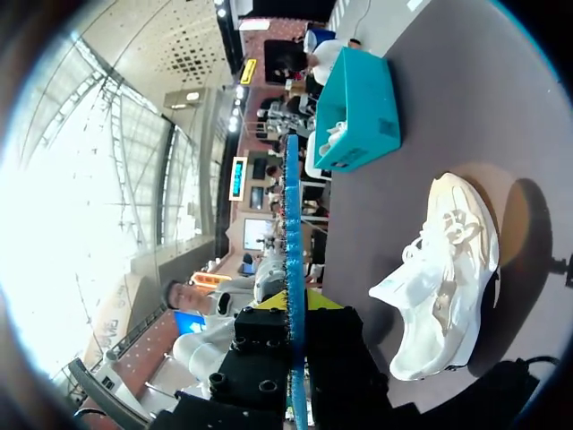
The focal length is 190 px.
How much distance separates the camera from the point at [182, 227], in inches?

222.6in.

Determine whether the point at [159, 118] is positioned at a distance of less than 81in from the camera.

Nope.

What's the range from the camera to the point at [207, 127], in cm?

534.4cm.

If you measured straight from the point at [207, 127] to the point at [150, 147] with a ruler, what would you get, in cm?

208.2cm.

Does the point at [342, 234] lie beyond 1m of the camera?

Nope.

